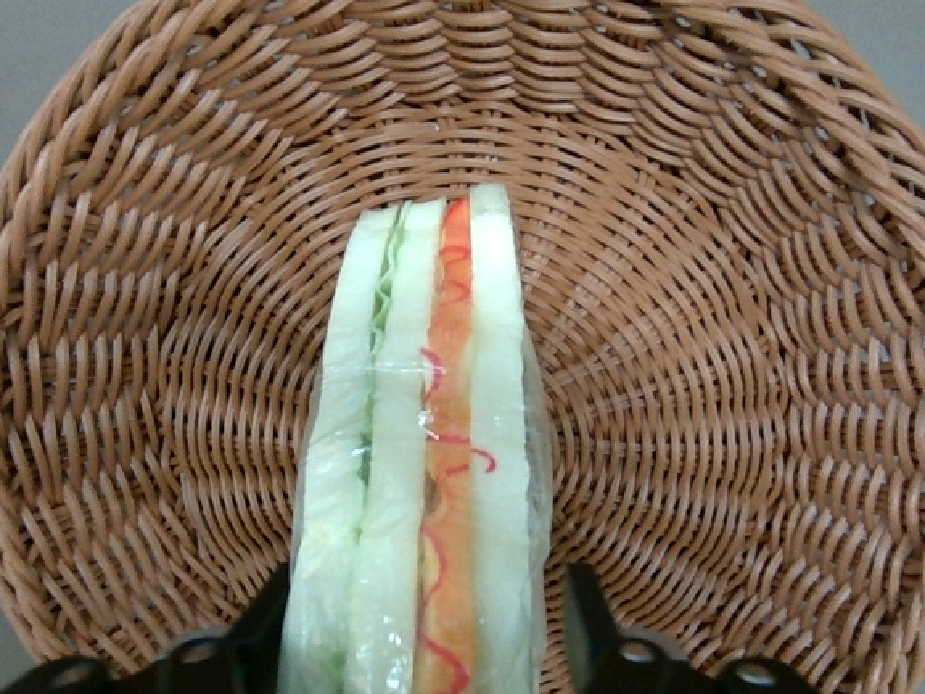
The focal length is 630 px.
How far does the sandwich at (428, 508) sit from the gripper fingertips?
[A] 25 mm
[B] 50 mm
[B] 50 mm
